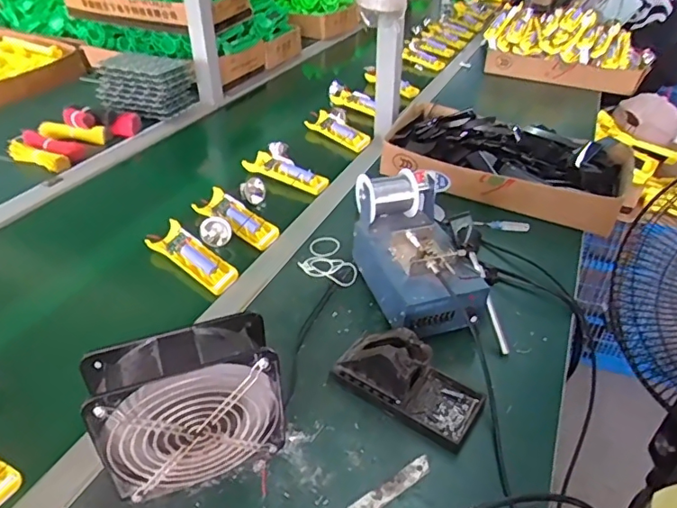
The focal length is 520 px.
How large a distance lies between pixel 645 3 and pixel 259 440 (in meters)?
2.115

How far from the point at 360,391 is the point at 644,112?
4.045ft

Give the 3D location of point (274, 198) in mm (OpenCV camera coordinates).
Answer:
(-115, -100, 955)

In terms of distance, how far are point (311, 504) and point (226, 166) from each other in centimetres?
99.6

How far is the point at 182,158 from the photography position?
121.2 cm

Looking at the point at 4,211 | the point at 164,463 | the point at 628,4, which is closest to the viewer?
the point at 164,463

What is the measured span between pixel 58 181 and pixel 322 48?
3.313ft

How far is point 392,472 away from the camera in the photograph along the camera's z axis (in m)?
0.507

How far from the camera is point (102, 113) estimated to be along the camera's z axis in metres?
1.039

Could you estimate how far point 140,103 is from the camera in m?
1.110

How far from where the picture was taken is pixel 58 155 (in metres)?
0.956

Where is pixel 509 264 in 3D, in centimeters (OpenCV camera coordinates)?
(25.5, 1.6, 76.6)

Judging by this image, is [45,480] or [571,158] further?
[571,158]

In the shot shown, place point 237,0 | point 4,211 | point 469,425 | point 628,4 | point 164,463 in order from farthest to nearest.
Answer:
point 628,4 → point 237,0 → point 4,211 → point 469,425 → point 164,463

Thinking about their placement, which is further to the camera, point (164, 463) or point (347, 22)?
point (347, 22)

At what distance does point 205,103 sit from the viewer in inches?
47.54

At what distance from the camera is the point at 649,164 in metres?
1.252

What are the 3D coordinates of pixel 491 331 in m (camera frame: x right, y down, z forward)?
(0.190, 0.096, 0.637)

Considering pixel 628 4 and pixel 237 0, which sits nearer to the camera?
pixel 237 0

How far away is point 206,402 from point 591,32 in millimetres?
1462

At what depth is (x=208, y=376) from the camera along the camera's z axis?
1.388ft

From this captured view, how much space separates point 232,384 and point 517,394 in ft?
1.077

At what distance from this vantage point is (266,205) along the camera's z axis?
0.955 m
